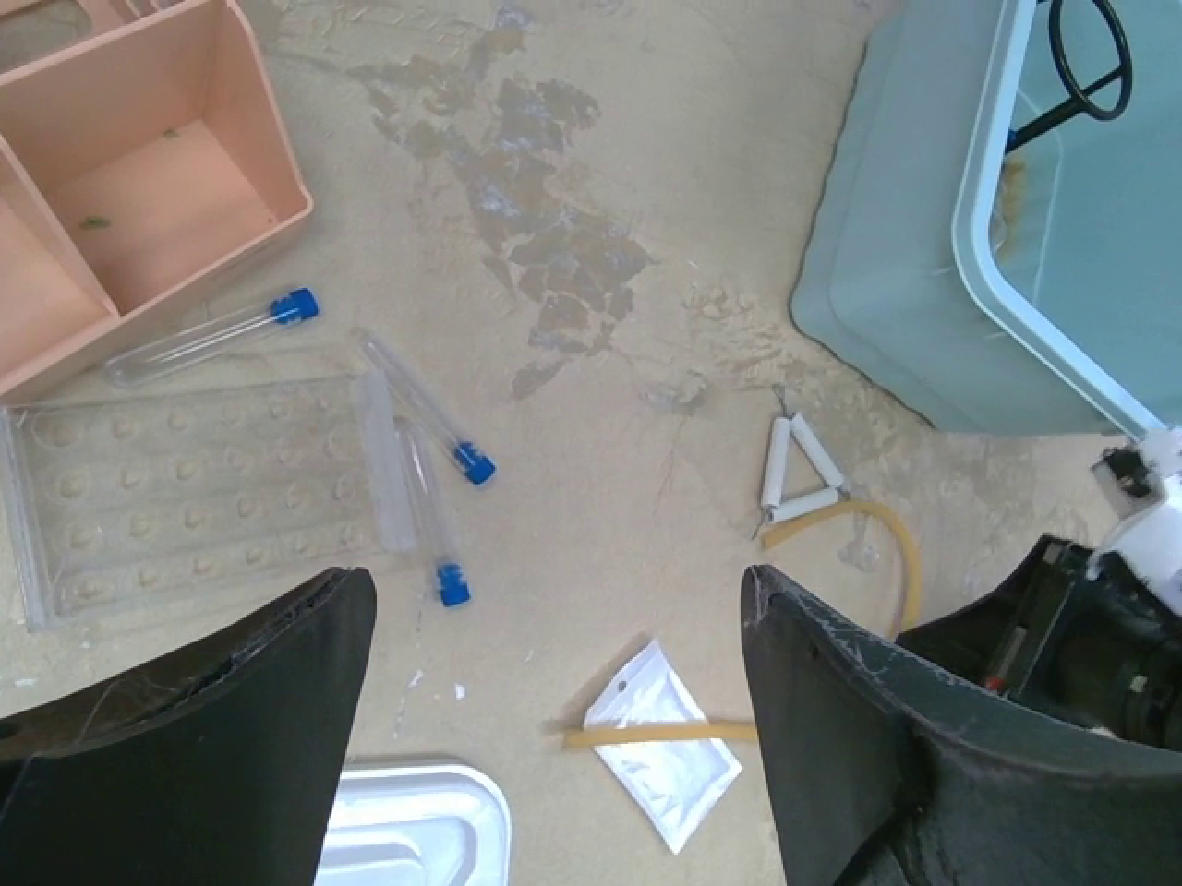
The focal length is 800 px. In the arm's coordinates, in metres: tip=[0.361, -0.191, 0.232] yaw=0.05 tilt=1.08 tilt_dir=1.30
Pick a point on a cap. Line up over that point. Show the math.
Cap: pixel (292, 309)
Spot straight below the gripper: (314, 579)
Offset right in the image: about -0.018 m
Offset up in the image: about 0.112 m
Image right, in the arm's axes = (cos(yaw), sin(yaw)) = (cos(0.05), sin(0.05)) = (0.999, 0.050)
Image up, in the arm's axes = (-sin(yaw), cos(yaw)) = (-0.050, 0.999)
Move = offset right * image right + offset up * image up = -0.018 * (0.999, 0.050) + 0.112 * (-0.050, 0.999) = (-0.024, 0.111) m
New position = tip + move = (0.361, -0.191) + (-0.024, 0.111) = (0.337, -0.080) m
Length of the move = sqrt((-0.024)^2 + 0.111^2) = 0.114 m
Lined up already (within 0.02 m)? 0.114 >= 0.02, so no
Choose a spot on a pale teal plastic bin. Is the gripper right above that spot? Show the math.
Pale teal plastic bin: pixel (1037, 336)
Spot straight below the gripper: (314, 579)
Offset right in the image: about 0.287 m
Offset up in the image: about 0.112 m
Image right, in the arm's axes = (cos(yaw), sin(yaw)) = (cos(0.05), sin(0.05)) = (0.999, 0.050)
Image up, in the arm's axes = (-sin(yaw), cos(yaw)) = (-0.050, 0.999)
Move = offset right * image right + offset up * image up = 0.287 * (0.999, 0.050) + 0.112 * (-0.050, 0.999) = (0.281, 0.126) m
New position = tip + move = (0.361, -0.191) + (0.281, 0.126) = (0.642, -0.065) m
Length of the move = sqrt(0.281^2 + 0.126^2) = 0.308 m
Lined up (within 0.02 m)? 0.308 >= 0.02, so no
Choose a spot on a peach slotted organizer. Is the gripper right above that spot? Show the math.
Peach slotted organizer: pixel (37, 211)
Spot straight below the gripper: (314, 579)
Offset right in the image: about -0.103 m
Offset up in the image: about 0.112 m
Image right, in the arm's axes = (cos(yaw), sin(yaw)) = (cos(0.05), sin(0.05)) = (0.999, 0.050)
Image up, in the arm's axes = (-sin(yaw), cos(yaw)) = (-0.050, 0.999)
Move = offset right * image right + offset up * image up = -0.103 * (0.999, 0.050) + 0.112 * (-0.050, 0.999) = (-0.108, 0.107) m
New position = tip + move = (0.361, -0.191) + (-0.108, 0.107) = (0.253, -0.084) m
Length of the move = sqrt((-0.108)^2 + 0.107^2) = 0.152 m
Lined up (within 0.02 m)? 0.152 >= 0.02, so no
